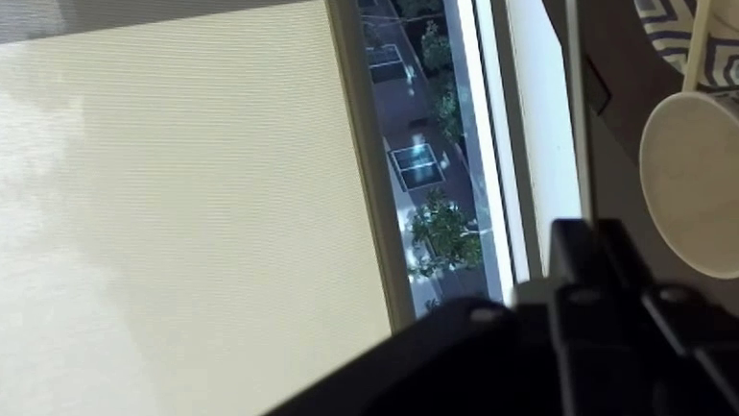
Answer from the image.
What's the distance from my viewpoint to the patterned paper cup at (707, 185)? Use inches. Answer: ~12.3 in
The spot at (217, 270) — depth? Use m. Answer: ~0.913 m
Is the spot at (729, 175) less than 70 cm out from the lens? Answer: yes
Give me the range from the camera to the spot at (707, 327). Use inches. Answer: ~4.4 in
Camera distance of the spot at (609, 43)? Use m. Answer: ~0.519 m
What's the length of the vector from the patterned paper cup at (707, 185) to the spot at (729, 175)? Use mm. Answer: ~15 mm
